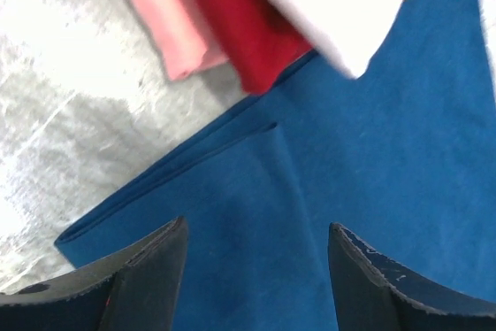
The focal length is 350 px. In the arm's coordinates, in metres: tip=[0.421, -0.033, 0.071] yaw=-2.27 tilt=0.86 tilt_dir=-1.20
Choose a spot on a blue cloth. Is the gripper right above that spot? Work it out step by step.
Blue cloth: pixel (392, 154)
Going straight down, the gripper lands at: (215, 206)
Gap right in the image ~ 0.132 m
Gap up in the image ~ 0.028 m
Image right, in the arm's axes = (cos(yaw), sin(yaw)) = (cos(-2.27), sin(-2.27)) = (-0.644, -0.765)
Image up, in the arm's axes = (-sin(yaw), cos(yaw)) = (0.765, -0.644)
Move = gap right * image right + gap up * image up = 0.132 * (-0.644, -0.765) + 0.028 * (0.765, -0.644) = (-0.064, -0.119) m
Goal = tip + move = (0.421, -0.033) + (-0.064, -0.119) = (0.357, -0.152) m
Distance to move = sqrt((-0.064)**2 + (-0.119)**2) = 0.135 m
Lined up (within 0.02 m)? 0.135 >= 0.02, so no
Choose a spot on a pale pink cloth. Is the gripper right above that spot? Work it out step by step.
Pale pink cloth: pixel (164, 4)
Going straight down, the gripper lands at: (215, 206)
Gap right in the image ~ -0.031 m
Gap up in the image ~ 0.094 m
Image right, in the arm's axes = (cos(yaw), sin(yaw)) = (cos(-2.27), sin(-2.27)) = (-0.644, -0.765)
Image up, in the arm's axes = (-sin(yaw), cos(yaw)) = (0.765, -0.644)
Move = gap right * image right + gap up * image up = -0.031 * (-0.644, -0.765) + 0.094 * (0.765, -0.644) = (0.092, -0.037) m
Goal = tip + move = (0.421, -0.033) + (0.092, -0.037) = (0.513, -0.070) m
Distance to move = sqrt(0.092**2 + (-0.037)**2) = 0.099 m
Lined up (within 0.02 m)? 0.099 >= 0.02, so no
